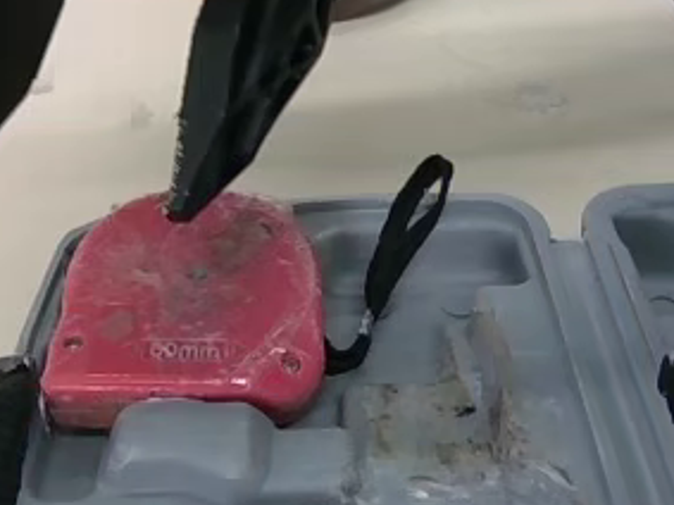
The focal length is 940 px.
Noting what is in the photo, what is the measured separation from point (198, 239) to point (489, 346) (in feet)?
0.24

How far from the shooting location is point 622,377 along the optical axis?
187mm

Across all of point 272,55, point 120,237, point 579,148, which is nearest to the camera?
point 272,55

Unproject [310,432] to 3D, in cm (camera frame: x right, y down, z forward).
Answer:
(-0.6, 3.7, 19.1)

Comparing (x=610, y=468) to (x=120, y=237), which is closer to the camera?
(x=610, y=468)

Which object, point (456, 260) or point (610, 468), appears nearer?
point (610, 468)

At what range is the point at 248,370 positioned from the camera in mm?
194

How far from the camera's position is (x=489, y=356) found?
0.659ft

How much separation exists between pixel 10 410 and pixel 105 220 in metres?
0.14

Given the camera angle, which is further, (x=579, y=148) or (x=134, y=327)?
(x=579, y=148)

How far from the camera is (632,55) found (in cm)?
36.0

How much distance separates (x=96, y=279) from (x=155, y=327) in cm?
2.3

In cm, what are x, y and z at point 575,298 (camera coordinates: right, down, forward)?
(5.2, 1.0, 20.8)

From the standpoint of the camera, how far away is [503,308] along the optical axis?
208mm

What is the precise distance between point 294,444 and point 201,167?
60 mm

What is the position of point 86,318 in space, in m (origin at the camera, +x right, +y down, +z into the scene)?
(-0.057, 0.015, 0.206)

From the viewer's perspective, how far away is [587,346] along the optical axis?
19.6 centimetres

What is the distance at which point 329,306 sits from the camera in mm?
232

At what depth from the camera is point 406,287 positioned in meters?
0.24

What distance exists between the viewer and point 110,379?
19.3cm

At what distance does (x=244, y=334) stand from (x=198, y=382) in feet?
0.05

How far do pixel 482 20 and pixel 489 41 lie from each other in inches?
0.84

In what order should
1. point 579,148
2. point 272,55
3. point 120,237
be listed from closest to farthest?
point 272,55 → point 120,237 → point 579,148
